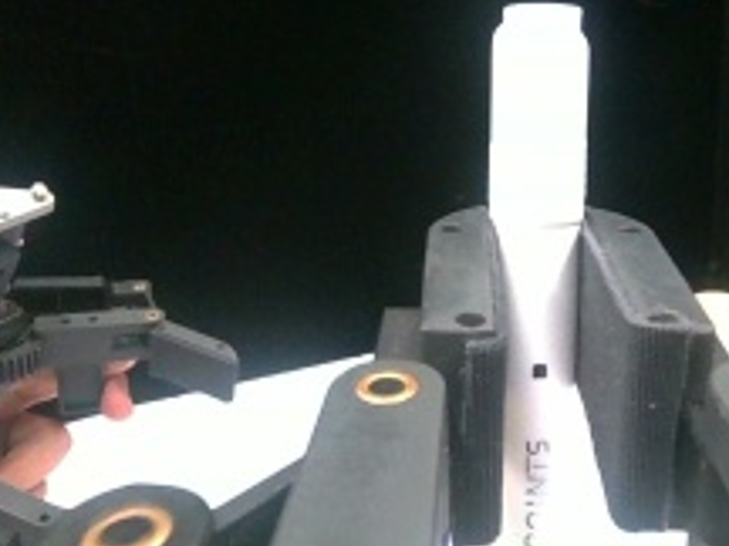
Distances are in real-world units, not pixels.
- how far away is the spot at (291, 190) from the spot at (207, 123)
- roughly 17 cm
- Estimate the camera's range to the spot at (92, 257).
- roughly 112 cm
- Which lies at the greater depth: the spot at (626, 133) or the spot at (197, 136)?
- the spot at (626, 133)
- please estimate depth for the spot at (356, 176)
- roughly 121 cm
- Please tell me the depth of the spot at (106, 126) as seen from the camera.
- roughly 106 cm
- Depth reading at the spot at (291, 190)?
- roughly 118 cm
